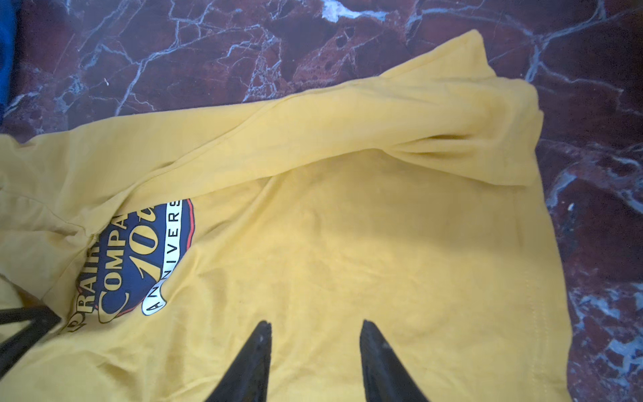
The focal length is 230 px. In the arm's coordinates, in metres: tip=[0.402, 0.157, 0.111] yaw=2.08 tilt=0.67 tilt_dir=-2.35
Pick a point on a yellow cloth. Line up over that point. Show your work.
Yellow cloth: at (362, 191)
Going straight down, the gripper lands at: (336, 287)
Offset right in the image ≈ 0.025 m
Offset up in the image ≈ 0.076 m
Image right, in the arm's axes = (cos(yaw), sin(yaw)) = (cos(2.08), sin(2.08)) = (-0.487, 0.873)
Image up, in the arm's axes = (-sin(yaw), cos(yaw)) = (-0.873, -0.487)
Move = offset right × image right + offset up × image up = 0.025 × (-0.487, 0.873) + 0.076 × (-0.873, -0.487) = (-0.079, -0.015) m
Goal = tip + move = (0.402, 0.157) + (-0.079, -0.015) = (0.323, 0.142) m
Distance to move = √((-0.079)² + (-0.015)²) = 0.080 m
Lined up already (within 0.02 m)? 0.080 ≥ 0.02, so no
